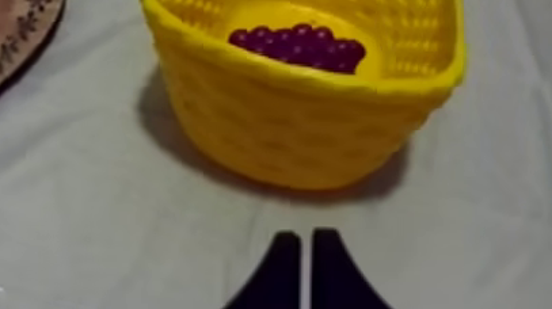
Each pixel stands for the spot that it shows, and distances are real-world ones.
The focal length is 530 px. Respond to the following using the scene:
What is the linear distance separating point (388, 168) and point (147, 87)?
6.92 inches

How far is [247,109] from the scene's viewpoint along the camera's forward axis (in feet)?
0.852

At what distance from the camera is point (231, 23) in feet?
1.338

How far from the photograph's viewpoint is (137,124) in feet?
1.107

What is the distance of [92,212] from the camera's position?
28.9 cm

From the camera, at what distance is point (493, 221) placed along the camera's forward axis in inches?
13.35

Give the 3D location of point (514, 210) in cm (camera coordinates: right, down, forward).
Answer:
(17.0, 4.2, 34.9)

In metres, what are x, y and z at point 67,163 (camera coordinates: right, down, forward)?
(-0.128, 0.006, 0.307)

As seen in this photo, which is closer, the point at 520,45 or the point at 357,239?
the point at 357,239

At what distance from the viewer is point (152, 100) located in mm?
352

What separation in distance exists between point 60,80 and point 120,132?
0.066 meters

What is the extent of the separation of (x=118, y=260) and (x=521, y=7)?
50.7cm

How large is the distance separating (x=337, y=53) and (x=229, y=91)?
13.2cm

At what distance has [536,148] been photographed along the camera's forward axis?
0.395 meters

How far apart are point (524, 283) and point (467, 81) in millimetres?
193

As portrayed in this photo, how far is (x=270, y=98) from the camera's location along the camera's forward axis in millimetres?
247

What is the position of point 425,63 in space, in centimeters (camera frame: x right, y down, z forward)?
(9.8, -6.0, 33.5)

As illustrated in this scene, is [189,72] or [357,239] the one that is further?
[357,239]

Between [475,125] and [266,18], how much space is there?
0.191 m

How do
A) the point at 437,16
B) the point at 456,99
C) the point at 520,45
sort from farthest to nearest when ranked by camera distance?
1. the point at 520,45
2. the point at 456,99
3. the point at 437,16

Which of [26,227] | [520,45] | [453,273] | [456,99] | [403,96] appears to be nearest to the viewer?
[403,96]

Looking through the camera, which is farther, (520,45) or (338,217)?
(520,45)

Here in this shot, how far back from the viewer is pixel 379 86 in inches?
9.24
